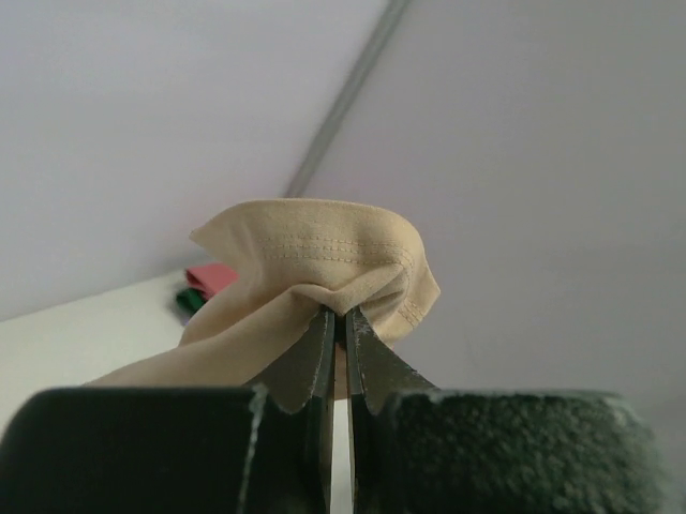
Operator: Which has the lower depth value, the beige t-shirt at pixel <322, 268> or the spot at <268, 124>?
Robot: The beige t-shirt at pixel <322, 268>.
Operator: How far off is the spot at <613, 318> from whoever took this picture (centimetres)? Round it. Spell it out.
Robot: Seventy-four centimetres.
Operator: Work out how far the spot at <268, 124> is from the spot at <546, 338>. (in centimetres) Round it. Spell it out.
Robot: Sixty-seven centimetres.
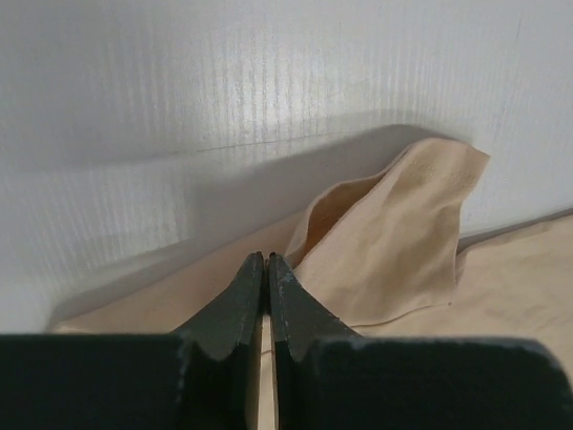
Operator: Which has the lower depth value, the spot at <512, 302> or the sleeve at pixel <394, 229>?
Robot: The sleeve at pixel <394, 229>.
Operator: How far off is the spot at <479, 385> from whoever took this picture (centimetres)? Round it. Spell it out.
Robot: Three centimetres.
Operator: Work out how far the sleeve at pixel <394, 229> is from the spot at <408, 218>. (in centimetres) Round it. Spell it out.
Robot: One centimetre.
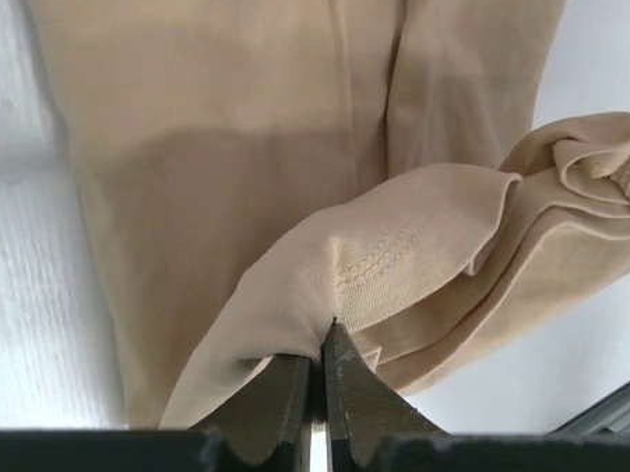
Operator: Which has the lower depth value, the spot at <168, 64> or the spot at <618, 73>?
Robot: The spot at <168, 64>.
Operator: How far off is the beige t-shirt at pixel <196, 97> from whoever took this picture (centimetres)? Round it. Spell it out.
Robot: Twenty centimetres.
Operator: Work out how far the spot at <80, 90> is from the beige t-shirt at pixel <196, 97>. (in centimetres) Round it. Spell it out.
Robot: Four centimetres.
